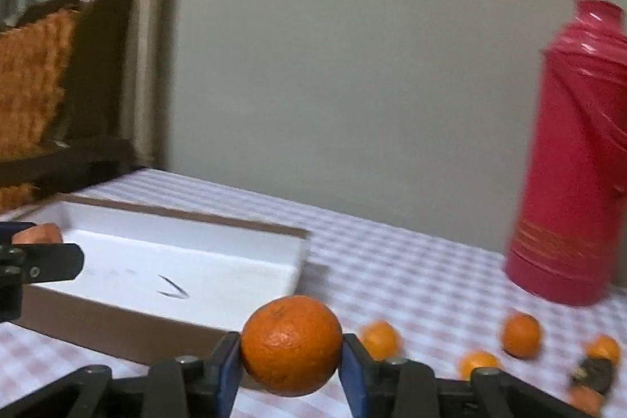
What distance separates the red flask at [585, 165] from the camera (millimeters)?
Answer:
373 millimeters
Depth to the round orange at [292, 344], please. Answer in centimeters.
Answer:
12.5 centimeters
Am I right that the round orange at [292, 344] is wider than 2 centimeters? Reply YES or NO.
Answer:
YES
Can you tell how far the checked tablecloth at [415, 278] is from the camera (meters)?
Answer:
0.467 meters
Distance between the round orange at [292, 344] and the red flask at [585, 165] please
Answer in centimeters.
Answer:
42.0 centimeters
